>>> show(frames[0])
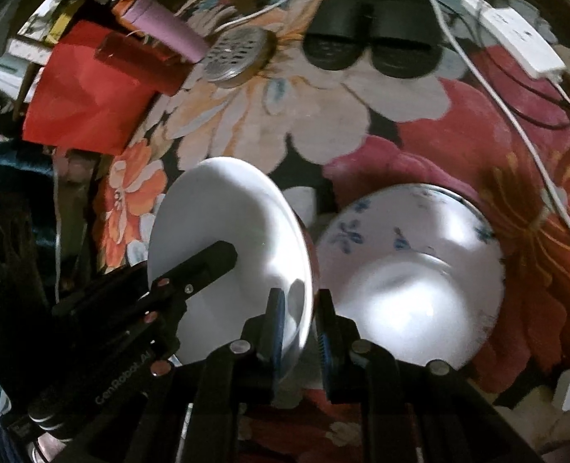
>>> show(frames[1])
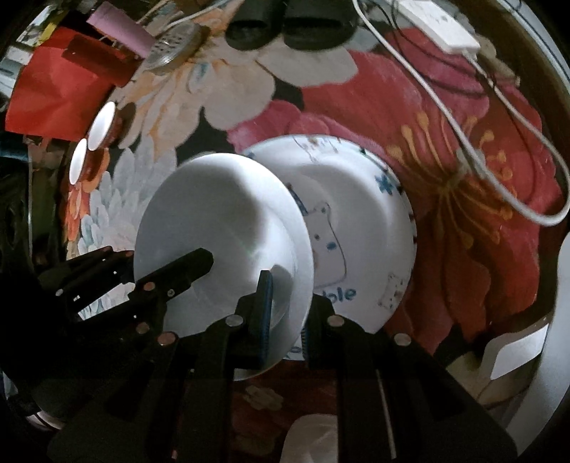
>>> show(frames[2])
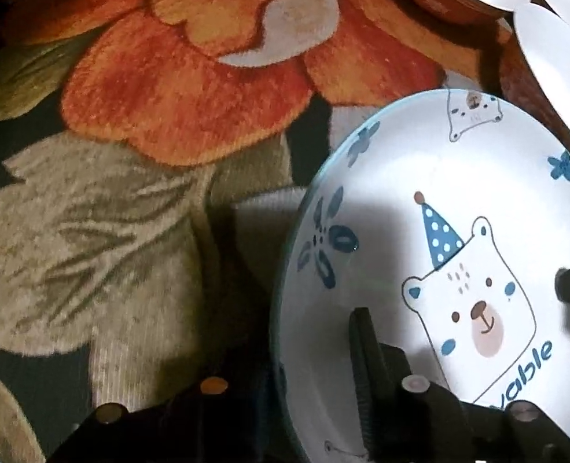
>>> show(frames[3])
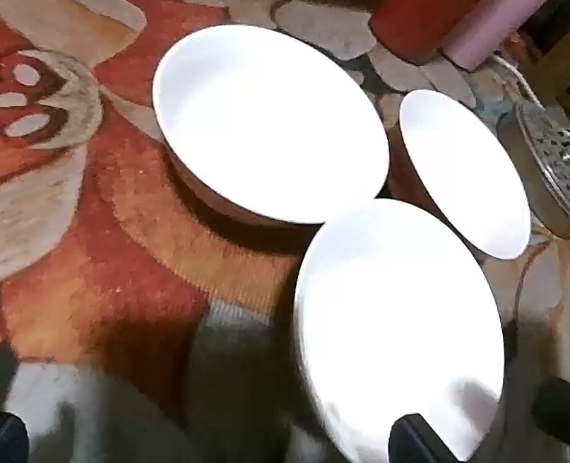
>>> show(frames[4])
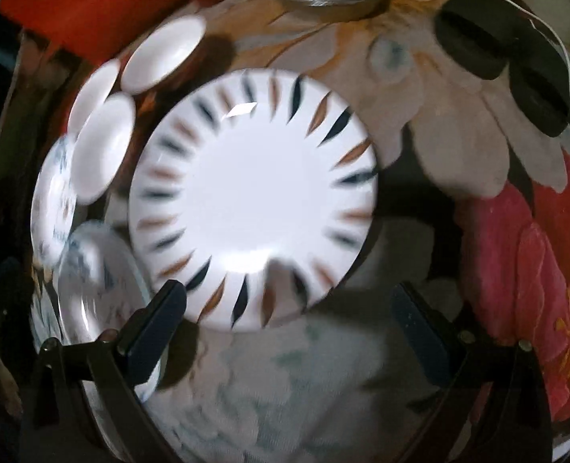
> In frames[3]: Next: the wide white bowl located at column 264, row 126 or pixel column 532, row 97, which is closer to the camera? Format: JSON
{"result": "wide white bowl located at column 264, row 126"}
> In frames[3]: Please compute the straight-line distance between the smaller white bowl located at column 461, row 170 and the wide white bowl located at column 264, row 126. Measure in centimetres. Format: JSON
{"result_cm": 14}
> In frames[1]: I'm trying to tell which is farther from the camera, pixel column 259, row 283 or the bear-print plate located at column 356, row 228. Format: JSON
{"result": "bear-print plate located at column 356, row 228"}
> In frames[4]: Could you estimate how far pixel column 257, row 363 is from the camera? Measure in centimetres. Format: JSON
{"result_cm": 19}
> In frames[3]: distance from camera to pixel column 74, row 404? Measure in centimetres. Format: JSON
{"result_cm": 14}
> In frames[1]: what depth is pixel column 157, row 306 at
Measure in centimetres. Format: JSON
{"result_cm": 10}
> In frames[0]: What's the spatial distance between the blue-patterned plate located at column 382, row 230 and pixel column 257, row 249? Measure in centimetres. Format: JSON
{"result_cm": 14}
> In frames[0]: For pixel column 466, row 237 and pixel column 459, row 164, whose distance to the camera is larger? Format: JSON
{"result": "pixel column 459, row 164"}
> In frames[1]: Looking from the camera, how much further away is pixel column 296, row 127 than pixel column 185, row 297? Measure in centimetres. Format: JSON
{"result_cm": 10}
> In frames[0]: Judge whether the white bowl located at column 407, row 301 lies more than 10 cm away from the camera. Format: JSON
{"result": true}
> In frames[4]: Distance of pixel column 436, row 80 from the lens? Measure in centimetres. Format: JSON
{"result_cm": 18}
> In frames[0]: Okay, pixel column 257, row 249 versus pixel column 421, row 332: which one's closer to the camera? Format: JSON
{"result": "pixel column 257, row 249"}
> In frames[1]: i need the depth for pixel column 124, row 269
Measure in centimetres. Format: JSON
{"result_cm": 12}
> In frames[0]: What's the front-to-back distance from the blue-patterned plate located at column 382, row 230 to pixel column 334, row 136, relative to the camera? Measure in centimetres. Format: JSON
{"result_cm": 7}
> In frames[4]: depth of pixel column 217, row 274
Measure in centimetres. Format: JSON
{"result_cm": 19}
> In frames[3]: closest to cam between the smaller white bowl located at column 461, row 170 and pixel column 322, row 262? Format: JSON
{"result": "pixel column 322, row 262"}
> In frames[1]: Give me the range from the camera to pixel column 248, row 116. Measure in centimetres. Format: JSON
{"result_cm": 25}
